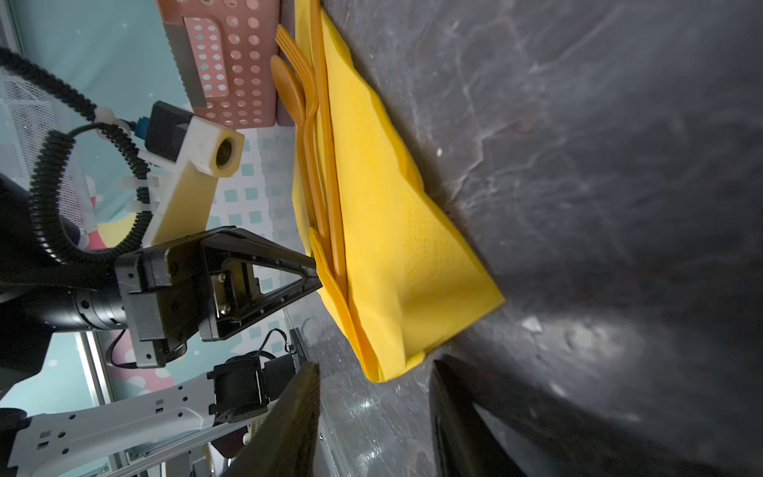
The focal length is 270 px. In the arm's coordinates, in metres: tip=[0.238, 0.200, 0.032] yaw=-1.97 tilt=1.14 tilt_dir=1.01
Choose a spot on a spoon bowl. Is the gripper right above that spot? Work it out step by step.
Spoon bowl: pixel (287, 82)
Where the gripper would land: (409, 364)
Error right in the picture ≈ -0.141 m
Error up in the picture ≈ 0.109 m
Picture right, in the arm's axes = (cos(yaw), sin(yaw)) = (cos(-1.97), sin(-1.97)) = (-0.389, -0.921)
Picture up, in the arm's axes = (-sin(yaw), cos(yaw)) = (0.921, -0.389)
Move = error right * picture right + error up * picture up = -0.141 * (-0.389, -0.921) + 0.109 * (0.921, -0.389) = (0.155, 0.087) m
Goal = tip + move = (0.238, 0.200) + (0.155, 0.087) = (0.393, 0.287) m
Distance to move = sqrt(0.155^2 + 0.087^2) = 0.178 m
Lined up (within 0.02 m)? 0.178 >= 0.02, so no
